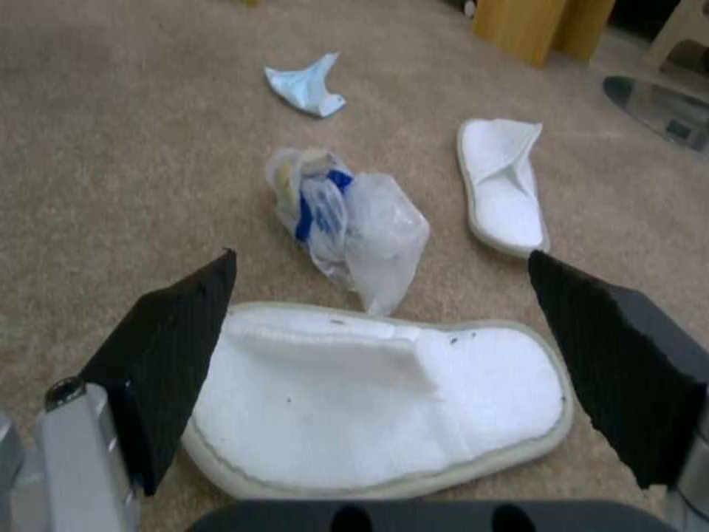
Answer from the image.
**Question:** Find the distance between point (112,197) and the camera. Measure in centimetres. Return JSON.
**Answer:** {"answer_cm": 31.8}

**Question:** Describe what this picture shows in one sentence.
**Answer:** A gripper with two black fingers is over a white slipper on a beige carpet, with another white slipper, a crumpled plastic bag and a light blue piece of crumpled material lying beyond it.

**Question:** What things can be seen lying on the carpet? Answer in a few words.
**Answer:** Two white slippers, a crumpled plastic bag, a light blue crumpled item, and a clear glass-like object.

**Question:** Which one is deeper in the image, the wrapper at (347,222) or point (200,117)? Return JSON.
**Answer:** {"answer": "point (200,117)"}

